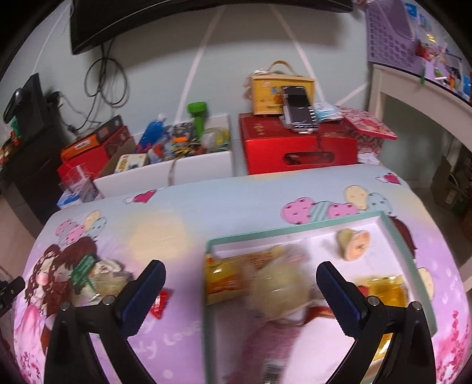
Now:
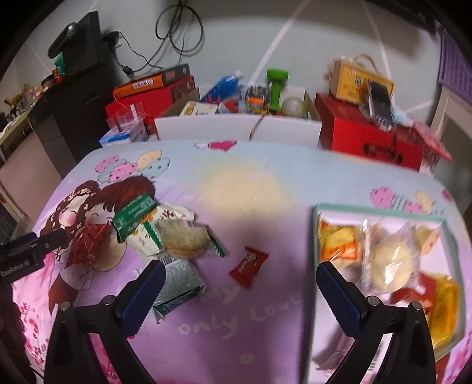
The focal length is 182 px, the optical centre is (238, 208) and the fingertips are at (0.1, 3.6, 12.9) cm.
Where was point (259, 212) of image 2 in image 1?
[168, 255]
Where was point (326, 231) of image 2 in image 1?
[211, 266]
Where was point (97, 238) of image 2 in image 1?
[62, 292]
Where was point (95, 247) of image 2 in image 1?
[62, 299]
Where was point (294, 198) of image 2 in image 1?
[198, 236]
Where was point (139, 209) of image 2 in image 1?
[85, 266]
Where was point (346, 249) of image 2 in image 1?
[227, 281]
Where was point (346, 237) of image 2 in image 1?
[229, 269]
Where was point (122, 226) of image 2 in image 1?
[76, 282]
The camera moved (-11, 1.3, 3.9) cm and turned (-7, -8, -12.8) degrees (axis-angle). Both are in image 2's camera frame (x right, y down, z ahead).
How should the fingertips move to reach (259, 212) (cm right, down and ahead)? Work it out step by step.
Same point in image 1: (168, 255)
Lens distortion: too large to triangulate
Depth by eye ≈ 24.0 cm
Right of the camera = (x - centre x) * depth / focal length = (259 - 238) * 24.0 / 182 = 2.8 cm
Down from the camera = (y - centre y) * depth / focal length = (212 - 208) * 24.0 / 182 = 0.5 cm
Offset = (right, down, depth) - fingertips = (2.8, 0.5, 24.0) - (0.1, 3.6, 12.9) = (2.7, -3.1, 11.1) cm
Between the fingers? no
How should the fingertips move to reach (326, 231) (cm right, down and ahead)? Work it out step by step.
Same point in image 1: (211, 266)
Lens distortion: too large to triangulate
Depth by eye ≈ 17.9 cm
Right of the camera ≈ 9.5 cm
Down from the camera ≈ 2.5 cm
Offset = (right, down, depth) - fingertips = (9.5, 2.5, 17.9) - (0.1, 3.6, 12.9) = (9.4, -1.1, 5.0) cm
Between the fingers? no
